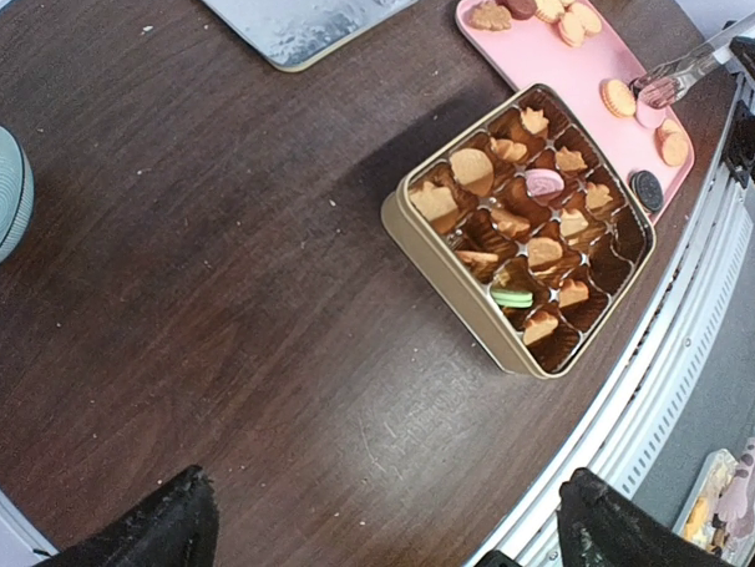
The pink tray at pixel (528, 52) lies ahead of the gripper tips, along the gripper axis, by 15.0 inches.
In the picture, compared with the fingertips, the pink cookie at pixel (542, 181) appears higher.
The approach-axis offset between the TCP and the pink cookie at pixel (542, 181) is 9.9 inches.
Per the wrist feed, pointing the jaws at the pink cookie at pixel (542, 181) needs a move up.
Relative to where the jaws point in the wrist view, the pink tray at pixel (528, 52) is 5.8 inches up.
